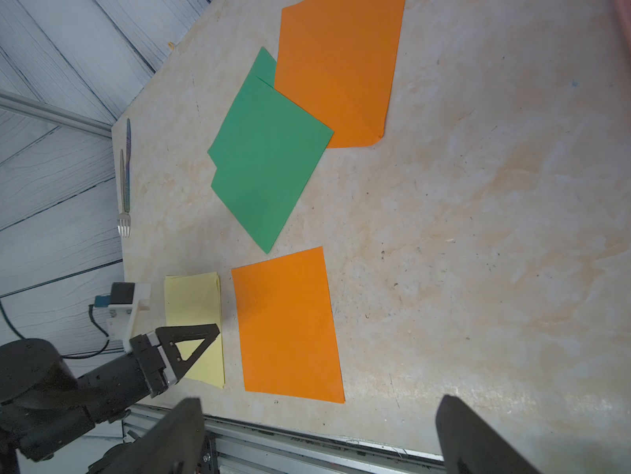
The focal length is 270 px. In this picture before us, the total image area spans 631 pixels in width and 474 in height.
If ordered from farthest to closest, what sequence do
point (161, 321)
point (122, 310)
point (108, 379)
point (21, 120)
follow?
point (21, 120) > point (161, 321) > point (122, 310) > point (108, 379)

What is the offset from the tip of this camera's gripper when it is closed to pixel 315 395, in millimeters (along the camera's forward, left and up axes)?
(259, 3, -146)

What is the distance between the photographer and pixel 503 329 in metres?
0.236

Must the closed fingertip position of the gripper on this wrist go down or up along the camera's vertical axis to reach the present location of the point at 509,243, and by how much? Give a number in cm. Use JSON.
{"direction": "up", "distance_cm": 4.9}

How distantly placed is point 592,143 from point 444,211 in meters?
0.116

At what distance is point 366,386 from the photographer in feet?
1.016

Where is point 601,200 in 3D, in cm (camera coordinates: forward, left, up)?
(20.3, -22.5, 2.7)

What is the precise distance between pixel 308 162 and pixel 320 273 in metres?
0.142

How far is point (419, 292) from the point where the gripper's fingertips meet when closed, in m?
0.215

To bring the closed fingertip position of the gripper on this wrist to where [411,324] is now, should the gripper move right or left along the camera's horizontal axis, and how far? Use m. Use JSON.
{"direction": "right", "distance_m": 0.102}

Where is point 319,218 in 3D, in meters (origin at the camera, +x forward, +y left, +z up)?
(0.357, -0.006, 0.022)

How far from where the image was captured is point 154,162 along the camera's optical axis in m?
0.620

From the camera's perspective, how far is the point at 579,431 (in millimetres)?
203

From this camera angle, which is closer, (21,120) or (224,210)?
(224,210)

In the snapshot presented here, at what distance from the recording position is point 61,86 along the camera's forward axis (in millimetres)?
633

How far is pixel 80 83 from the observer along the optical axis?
0.636m

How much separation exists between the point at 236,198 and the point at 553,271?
1.370 ft

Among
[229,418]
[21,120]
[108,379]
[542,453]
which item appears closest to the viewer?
[542,453]

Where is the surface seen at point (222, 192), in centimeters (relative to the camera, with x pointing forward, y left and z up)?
(47.7, 16.4, 7.2)

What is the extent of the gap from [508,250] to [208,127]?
19.86 inches

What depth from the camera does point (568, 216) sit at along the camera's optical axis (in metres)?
0.213

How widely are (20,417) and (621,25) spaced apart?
587 millimetres

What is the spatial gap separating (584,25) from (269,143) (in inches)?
13.74

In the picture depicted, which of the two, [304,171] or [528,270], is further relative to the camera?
[304,171]

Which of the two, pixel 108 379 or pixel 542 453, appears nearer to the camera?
pixel 542 453

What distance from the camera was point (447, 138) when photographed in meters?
0.269

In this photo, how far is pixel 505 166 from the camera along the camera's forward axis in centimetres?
24.0
